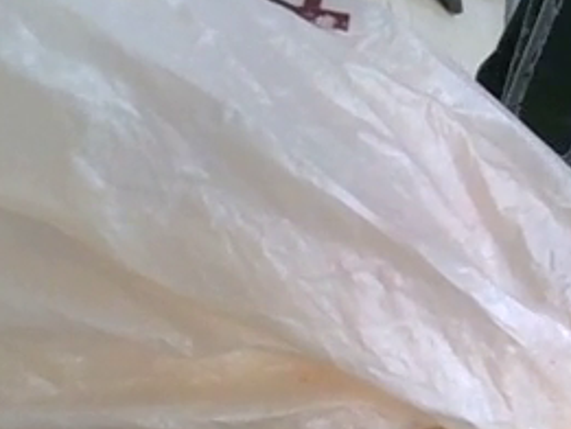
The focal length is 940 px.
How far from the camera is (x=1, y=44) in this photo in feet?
0.334

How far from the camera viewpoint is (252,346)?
3.95 inches

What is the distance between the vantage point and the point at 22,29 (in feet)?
0.335

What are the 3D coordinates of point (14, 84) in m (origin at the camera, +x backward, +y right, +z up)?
(-0.101, -0.026, 0.012)

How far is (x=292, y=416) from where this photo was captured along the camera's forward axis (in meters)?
0.099

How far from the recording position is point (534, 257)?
0.101m

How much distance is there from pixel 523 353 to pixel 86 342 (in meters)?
0.047

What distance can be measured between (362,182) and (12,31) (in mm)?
38

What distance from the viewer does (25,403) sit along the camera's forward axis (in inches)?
4.20

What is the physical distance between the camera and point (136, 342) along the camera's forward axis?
0.102 metres

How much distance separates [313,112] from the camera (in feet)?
0.322

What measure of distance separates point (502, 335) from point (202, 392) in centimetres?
3.3

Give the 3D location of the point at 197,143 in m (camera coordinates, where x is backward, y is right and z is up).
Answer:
(-0.098, -0.008, 0.007)

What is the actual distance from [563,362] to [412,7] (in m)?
0.447

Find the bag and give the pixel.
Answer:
(62, 226)
